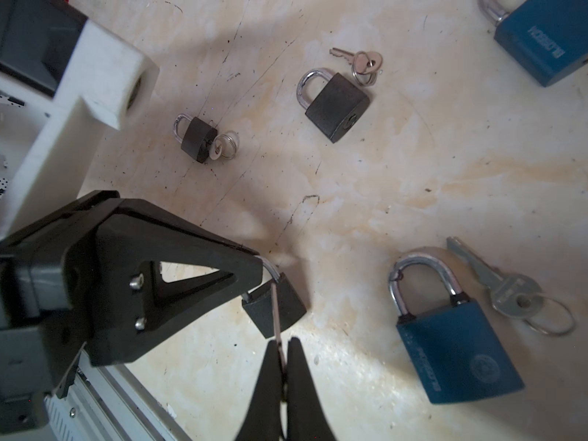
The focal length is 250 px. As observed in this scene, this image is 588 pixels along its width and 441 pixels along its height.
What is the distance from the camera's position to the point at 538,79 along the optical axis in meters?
0.118

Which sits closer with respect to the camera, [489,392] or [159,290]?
[489,392]

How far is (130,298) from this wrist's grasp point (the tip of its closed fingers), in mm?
71

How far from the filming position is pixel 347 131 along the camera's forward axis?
161 millimetres

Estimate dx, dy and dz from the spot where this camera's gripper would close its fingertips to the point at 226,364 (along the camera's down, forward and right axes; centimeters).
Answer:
(5.6, 9.5, -4.6)

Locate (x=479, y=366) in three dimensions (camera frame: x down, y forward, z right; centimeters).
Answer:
(5.8, 11.1, 7.8)

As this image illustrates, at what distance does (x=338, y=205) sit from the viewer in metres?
0.161

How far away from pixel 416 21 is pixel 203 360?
269mm

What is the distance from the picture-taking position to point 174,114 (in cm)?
25.3

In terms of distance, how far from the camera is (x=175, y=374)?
215mm

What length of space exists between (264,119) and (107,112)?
120 millimetres

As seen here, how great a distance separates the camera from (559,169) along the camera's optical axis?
115 mm

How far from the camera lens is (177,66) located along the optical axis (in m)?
0.259

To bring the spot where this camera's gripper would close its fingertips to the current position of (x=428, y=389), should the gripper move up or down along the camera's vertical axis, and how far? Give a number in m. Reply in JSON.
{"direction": "down", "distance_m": 0.025}

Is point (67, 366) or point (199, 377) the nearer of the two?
point (67, 366)

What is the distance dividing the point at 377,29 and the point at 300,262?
15.0 cm

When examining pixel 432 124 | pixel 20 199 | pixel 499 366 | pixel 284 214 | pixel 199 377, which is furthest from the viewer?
pixel 199 377

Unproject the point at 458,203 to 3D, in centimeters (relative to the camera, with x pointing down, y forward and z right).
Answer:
(-0.8, 13.2, 8.3)

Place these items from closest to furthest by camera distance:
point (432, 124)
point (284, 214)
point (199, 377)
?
point (432, 124)
point (284, 214)
point (199, 377)

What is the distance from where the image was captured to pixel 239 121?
8.18 inches

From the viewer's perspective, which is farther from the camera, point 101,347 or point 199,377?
point 199,377

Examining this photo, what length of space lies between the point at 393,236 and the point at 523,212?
5.6 centimetres

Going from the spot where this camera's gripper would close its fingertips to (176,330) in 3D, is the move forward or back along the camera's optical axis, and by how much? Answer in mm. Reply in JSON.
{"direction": "forward", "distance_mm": 31}

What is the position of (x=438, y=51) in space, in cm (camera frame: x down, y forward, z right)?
(-8.9, 14.2, 8.1)

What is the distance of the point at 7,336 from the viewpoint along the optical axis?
0.238 feet

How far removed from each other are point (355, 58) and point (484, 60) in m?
0.068

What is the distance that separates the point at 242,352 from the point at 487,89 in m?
0.214
